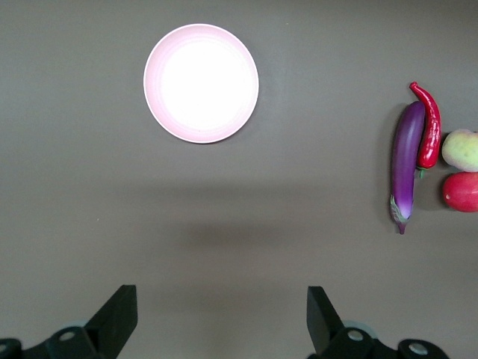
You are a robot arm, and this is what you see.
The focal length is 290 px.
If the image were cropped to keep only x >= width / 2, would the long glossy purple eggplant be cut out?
No.
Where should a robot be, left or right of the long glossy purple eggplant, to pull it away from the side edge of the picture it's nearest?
Left.
